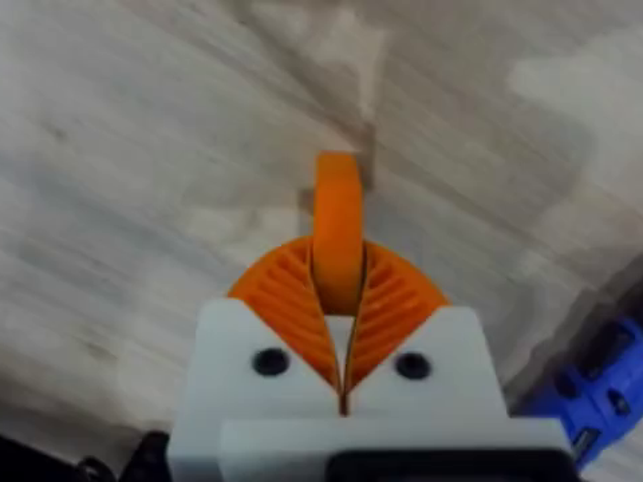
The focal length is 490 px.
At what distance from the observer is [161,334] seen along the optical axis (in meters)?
0.304

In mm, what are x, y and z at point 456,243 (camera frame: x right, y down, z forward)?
(74, 1, 267)

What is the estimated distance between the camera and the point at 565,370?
0.917 feet

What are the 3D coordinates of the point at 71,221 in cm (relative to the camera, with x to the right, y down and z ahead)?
(-13.9, -1.1, 27.4)

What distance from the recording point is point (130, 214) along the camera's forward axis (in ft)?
0.887

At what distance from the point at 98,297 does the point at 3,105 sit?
0.381 feet

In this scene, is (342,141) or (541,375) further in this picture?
(541,375)

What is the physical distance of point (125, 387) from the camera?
325 mm

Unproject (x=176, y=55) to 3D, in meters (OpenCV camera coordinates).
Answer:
(-0.069, -0.088, 0.233)

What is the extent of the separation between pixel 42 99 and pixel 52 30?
0.035 metres

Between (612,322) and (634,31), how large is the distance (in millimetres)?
150

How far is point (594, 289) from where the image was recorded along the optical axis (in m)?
0.274

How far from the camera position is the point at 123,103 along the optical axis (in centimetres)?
24.4

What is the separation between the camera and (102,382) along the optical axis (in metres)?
0.324

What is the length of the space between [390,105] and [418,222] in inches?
2.55

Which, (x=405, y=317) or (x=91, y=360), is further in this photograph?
(x=91, y=360)

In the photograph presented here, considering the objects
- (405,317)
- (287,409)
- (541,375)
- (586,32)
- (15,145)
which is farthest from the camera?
(541,375)

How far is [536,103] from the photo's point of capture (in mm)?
233

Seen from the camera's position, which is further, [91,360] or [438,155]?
[91,360]

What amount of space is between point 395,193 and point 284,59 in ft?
0.285

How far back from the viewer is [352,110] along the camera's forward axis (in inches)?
9.42

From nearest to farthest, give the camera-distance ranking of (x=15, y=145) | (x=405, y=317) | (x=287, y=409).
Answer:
1. (x=287, y=409)
2. (x=405, y=317)
3. (x=15, y=145)

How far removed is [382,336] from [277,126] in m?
0.128
